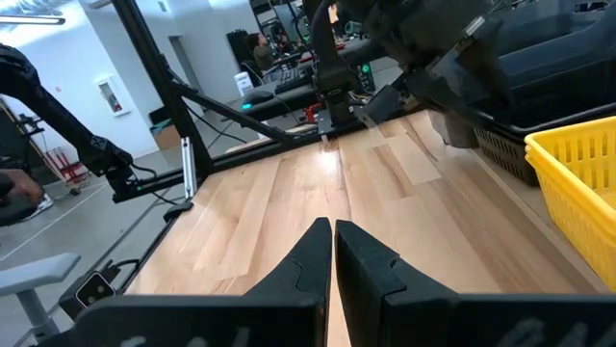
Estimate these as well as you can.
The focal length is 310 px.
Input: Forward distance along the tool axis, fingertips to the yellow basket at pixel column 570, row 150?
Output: Looking down the gripper's axis, the fingertips are behind the yellow basket by 12.6 centimeters.
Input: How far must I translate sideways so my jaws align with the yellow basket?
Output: The lateral offset of the yellow basket from the gripper fingertips is 18.5 centimeters right.
